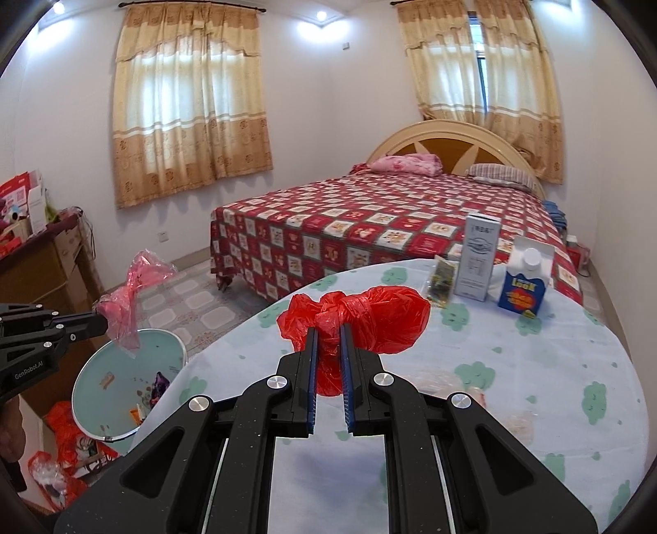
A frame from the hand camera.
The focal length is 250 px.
Farther one, the small dark packet at (441, 279) or the spot at pixel (364, 111)? Reply in plain English. Of the small dark packet at (441, 279) and the spot at pixel (364, 111), the one with the larger depth is the spot at pixel (364, 111).
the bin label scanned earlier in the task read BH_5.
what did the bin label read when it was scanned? the bin label read BH_5.
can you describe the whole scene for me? it's a white-walled bedroom with a big bed under a red patterned cover and beige and tan curtains. in front is a table with a pale, green-patterned cloth, a tall white box and a blue and white carton, and a black gripper is holding a red plastic bag. a pale green bin with a pink plastic bag above it is on the left.
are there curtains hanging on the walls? yes, there are curtains hanging on the walls.
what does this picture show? a black gripper holds a crumpled red plastic bag over a table in a bedroom.
